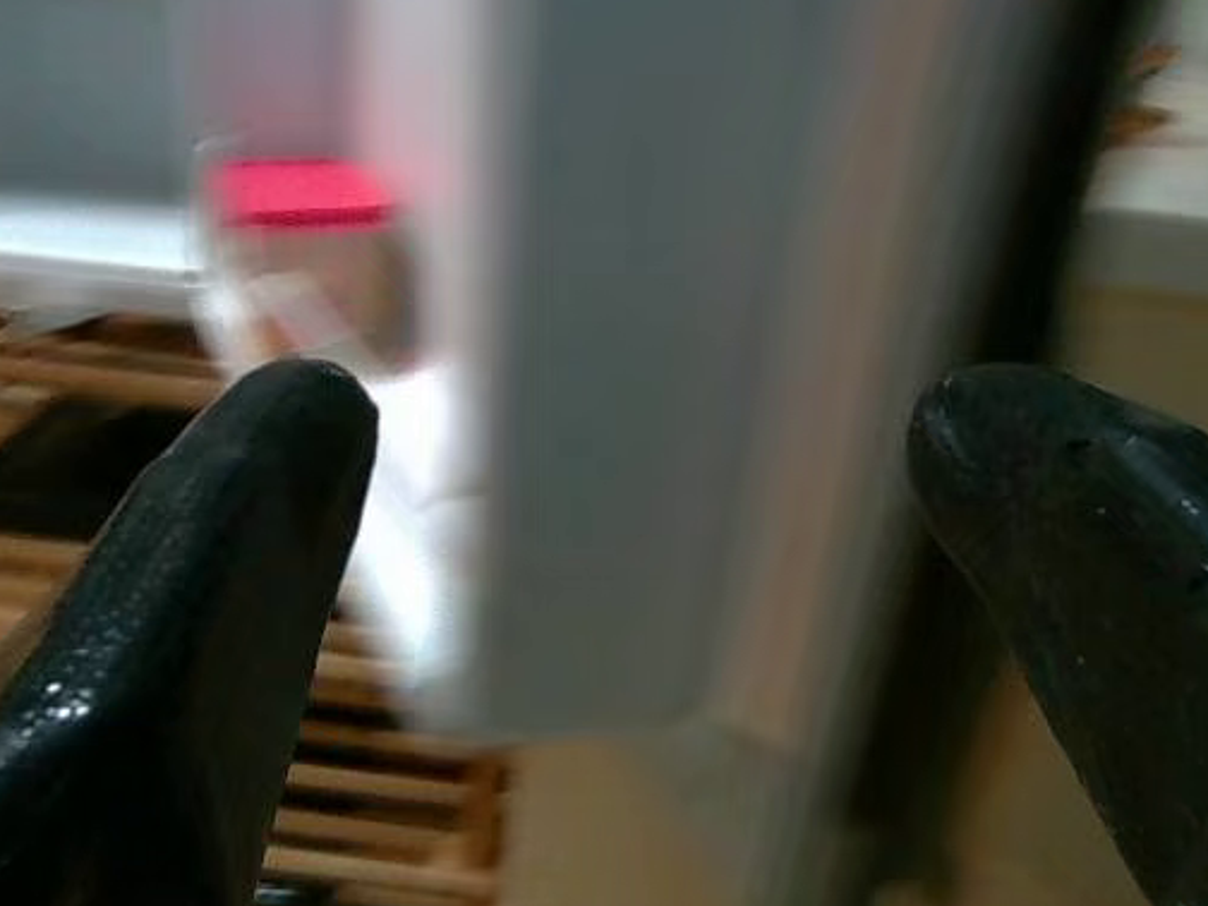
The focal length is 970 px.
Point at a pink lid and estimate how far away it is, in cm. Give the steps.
Location: (262, 192)
Edge pixels: (212, 194), (389, 194)
Size in pixels = 389 − 212 = 177 px
True size ≈ 6.7 cm
Distance from the camera = focal length × true size / size in pixels = 970 × 6.7 / 177 = 36.7 cm
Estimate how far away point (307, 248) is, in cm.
33.4
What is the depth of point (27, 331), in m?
0.552
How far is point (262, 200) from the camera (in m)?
0.353
